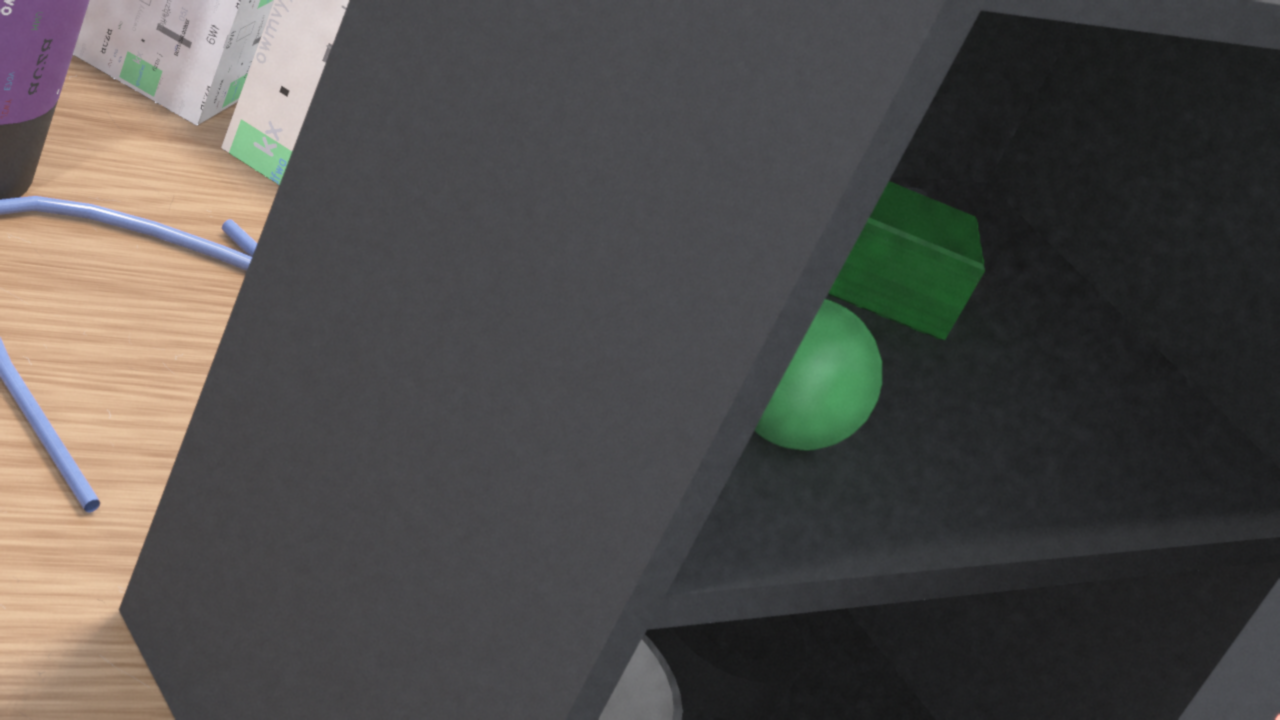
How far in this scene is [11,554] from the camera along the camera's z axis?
2.346 feet

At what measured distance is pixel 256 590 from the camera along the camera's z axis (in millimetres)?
644

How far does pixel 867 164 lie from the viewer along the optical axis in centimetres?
45.6

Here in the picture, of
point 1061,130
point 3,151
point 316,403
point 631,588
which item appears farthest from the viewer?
point 3,151

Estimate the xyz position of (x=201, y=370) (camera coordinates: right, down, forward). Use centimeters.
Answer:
(-16.2, 0.4, 83.6)

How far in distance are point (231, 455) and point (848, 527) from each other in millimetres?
189

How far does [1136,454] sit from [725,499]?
0.169 meters

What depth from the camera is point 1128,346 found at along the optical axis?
0.736 metres

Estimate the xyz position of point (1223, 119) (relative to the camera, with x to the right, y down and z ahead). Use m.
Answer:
(0.187, -0.077, 0.723)

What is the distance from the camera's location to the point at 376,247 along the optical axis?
594mm

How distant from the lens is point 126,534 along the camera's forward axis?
2.444ft

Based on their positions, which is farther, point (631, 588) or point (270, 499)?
point (270, 499)

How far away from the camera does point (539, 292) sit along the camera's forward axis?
53.8 centimetres

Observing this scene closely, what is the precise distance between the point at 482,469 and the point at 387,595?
5.6cm

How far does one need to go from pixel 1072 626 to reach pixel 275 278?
1.010 ft

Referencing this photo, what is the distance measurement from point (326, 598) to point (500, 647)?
81 millimetres

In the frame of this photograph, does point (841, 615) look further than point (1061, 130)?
Yes

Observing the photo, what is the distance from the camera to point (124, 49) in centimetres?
97.7

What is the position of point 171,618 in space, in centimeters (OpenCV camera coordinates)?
(-14.2, 7.8, 68.5)

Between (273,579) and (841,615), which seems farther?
(841,615)

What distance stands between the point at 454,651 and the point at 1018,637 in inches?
11.36

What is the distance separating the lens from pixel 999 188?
797 mm

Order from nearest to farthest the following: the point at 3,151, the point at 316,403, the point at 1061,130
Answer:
the point at 316,403 → the point at 1061,130 → the point at 3,151
